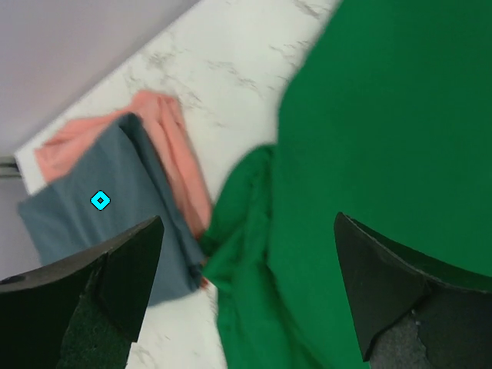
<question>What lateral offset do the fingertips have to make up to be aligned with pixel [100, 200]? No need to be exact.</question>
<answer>17 cm to the left</answer>
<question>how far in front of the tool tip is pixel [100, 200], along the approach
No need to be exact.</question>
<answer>13 cm</answer>
